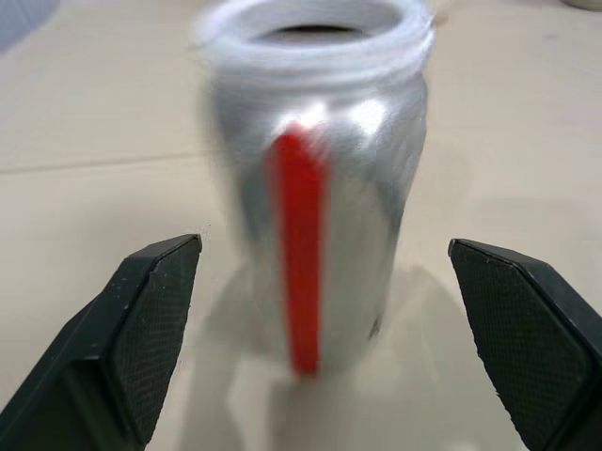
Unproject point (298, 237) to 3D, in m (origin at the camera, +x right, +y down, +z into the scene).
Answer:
(-0.001, 0.002, 0.081)

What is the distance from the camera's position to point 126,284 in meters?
0.069

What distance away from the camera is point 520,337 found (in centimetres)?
7.1

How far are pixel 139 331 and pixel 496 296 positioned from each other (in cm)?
7.3

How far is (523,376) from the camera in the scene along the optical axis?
0.070 metres

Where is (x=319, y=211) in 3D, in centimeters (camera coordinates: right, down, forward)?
(0.4, -0.3, 7.7)

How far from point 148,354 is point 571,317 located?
0.242 feet

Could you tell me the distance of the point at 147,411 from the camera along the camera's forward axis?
6.8 cm

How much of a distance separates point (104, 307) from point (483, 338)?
0.262 feet

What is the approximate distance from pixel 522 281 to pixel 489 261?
0.013 metres

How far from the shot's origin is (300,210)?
0.075m

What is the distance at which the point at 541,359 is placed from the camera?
0.066 meters

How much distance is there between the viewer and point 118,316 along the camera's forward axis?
0.202ft

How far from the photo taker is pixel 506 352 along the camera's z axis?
0.247ft

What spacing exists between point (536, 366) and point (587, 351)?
12 millimetres

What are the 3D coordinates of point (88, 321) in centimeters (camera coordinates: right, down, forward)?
(-3.6, 1.6, 6.2)

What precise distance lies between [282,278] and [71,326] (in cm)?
4.4

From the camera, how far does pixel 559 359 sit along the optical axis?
62 mm
